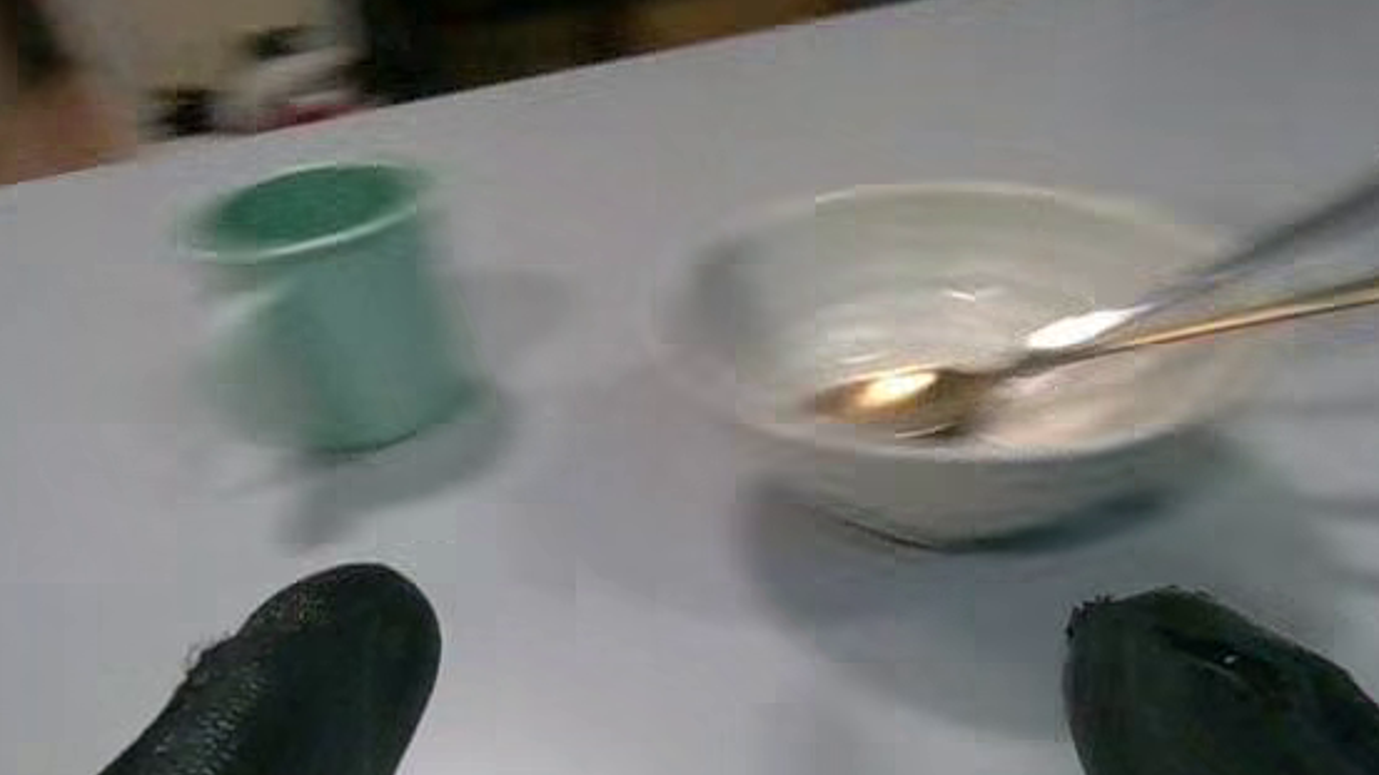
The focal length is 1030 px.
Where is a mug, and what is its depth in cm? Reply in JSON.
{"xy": [332, 307], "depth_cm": 32.5}
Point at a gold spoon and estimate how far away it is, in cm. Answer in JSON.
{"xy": [913, 399], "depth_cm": 31.3}
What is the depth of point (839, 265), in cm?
33.2
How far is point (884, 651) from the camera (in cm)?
25.9
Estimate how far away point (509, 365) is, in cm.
38.4
